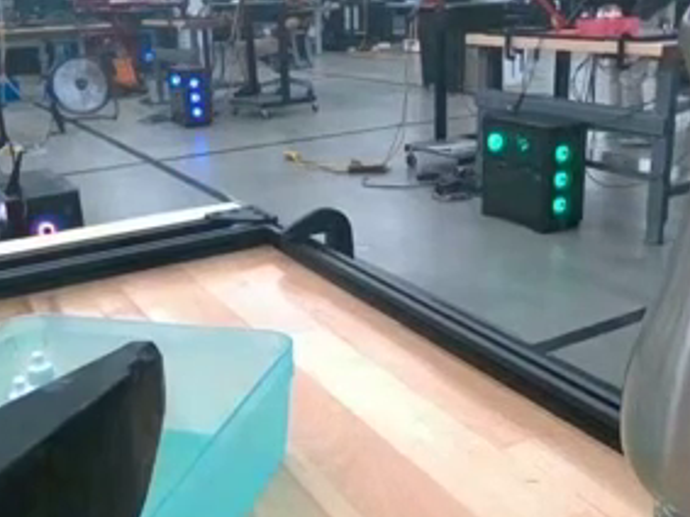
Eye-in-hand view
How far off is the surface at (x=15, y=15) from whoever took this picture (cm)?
486.9cm
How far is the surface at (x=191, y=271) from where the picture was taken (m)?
0.776m
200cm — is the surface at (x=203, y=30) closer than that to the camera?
no
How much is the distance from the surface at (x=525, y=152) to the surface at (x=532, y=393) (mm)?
3438mm
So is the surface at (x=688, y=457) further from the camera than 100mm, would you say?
yes
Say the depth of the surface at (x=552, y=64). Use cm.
432.6cm
